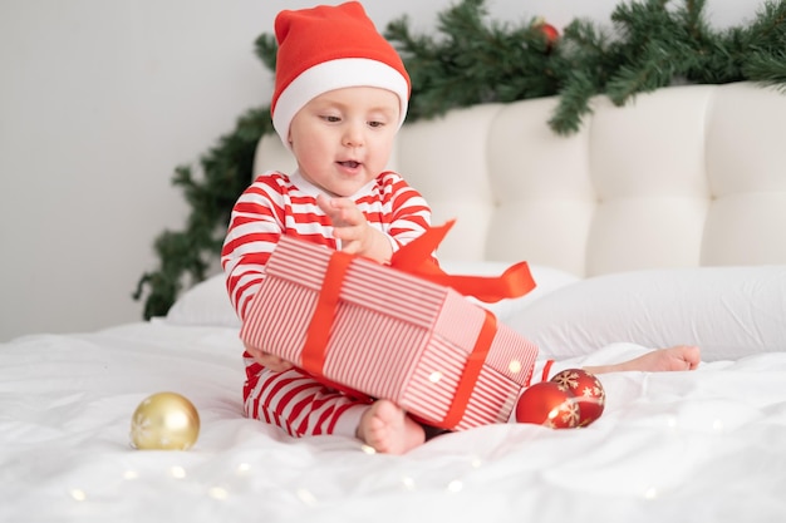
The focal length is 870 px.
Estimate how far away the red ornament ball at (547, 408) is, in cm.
100.3
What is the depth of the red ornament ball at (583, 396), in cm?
102.2
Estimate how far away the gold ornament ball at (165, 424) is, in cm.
92.1
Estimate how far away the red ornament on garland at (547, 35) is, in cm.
225.4
